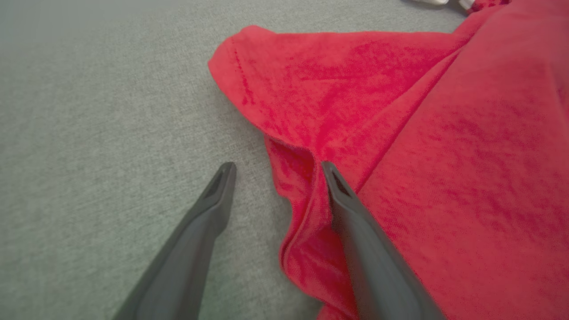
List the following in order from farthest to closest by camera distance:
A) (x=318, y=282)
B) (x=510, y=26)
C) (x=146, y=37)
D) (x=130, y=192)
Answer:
(x=146, y=37) > (x=510, y=26) > (x=130, y=192) > (x=318, y=282)

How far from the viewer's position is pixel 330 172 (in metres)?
0.096

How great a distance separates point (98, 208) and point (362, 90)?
144 mm

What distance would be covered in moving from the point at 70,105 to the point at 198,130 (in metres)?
0.089

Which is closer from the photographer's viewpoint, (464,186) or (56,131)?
(464,186)

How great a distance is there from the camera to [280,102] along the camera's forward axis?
115 millimetres

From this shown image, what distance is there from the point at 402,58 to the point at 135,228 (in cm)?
16.6

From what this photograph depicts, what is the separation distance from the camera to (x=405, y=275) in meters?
0.057

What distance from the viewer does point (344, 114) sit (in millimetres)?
117

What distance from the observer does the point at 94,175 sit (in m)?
0.104

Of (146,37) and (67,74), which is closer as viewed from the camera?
(67,74)

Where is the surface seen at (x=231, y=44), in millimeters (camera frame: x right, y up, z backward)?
(-29, 61, -120)

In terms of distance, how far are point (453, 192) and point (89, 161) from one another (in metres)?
0.171

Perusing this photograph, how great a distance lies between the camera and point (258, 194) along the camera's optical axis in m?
0.099

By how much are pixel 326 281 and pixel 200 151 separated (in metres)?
0.080

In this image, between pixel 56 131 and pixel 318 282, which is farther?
pixel 56 131

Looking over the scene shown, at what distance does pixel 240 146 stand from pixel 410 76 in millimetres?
107

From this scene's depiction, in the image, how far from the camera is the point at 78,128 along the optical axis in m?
0.119

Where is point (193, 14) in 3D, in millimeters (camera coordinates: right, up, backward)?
(-80, 122, -188)

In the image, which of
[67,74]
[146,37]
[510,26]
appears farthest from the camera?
[146,37]

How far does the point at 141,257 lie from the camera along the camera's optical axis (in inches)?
3.38

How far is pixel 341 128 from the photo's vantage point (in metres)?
0.113

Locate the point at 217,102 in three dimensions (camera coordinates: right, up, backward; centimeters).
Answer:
(-3.9, 3.0, -12.6)
